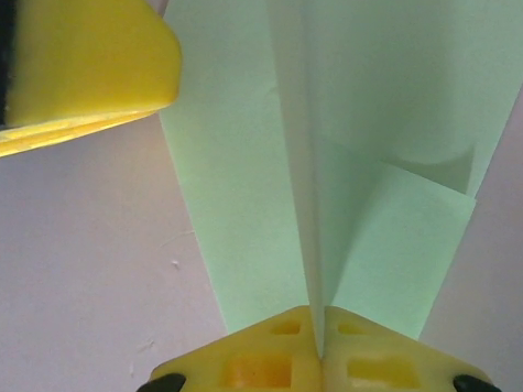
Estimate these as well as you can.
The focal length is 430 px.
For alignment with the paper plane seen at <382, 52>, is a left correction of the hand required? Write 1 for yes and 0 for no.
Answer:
0
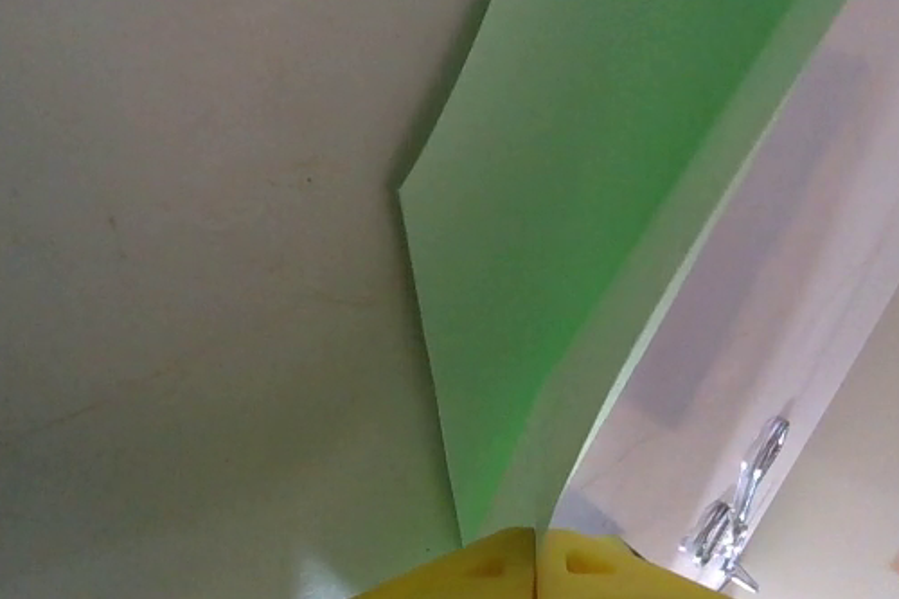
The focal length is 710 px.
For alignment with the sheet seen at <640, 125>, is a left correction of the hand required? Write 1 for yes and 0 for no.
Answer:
0
